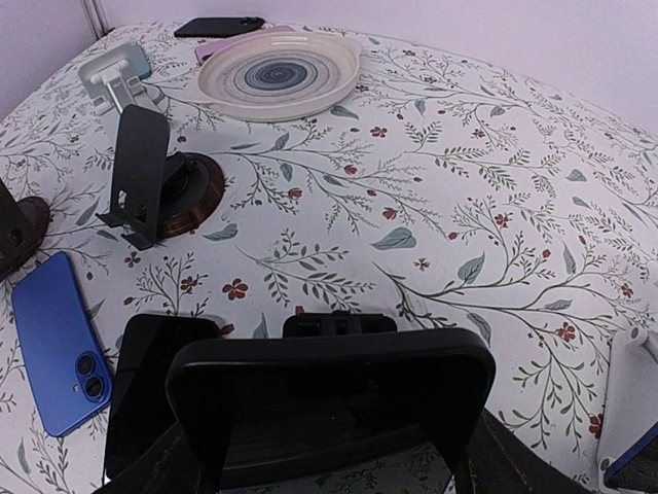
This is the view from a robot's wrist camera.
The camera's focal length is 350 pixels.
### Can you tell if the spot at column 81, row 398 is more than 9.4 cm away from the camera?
Yes.

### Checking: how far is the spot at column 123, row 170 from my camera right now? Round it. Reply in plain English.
Estimated at 24 cm.

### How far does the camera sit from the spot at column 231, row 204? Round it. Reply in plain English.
Approximately 27 cm.

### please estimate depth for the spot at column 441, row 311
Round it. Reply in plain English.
About 23 cm.

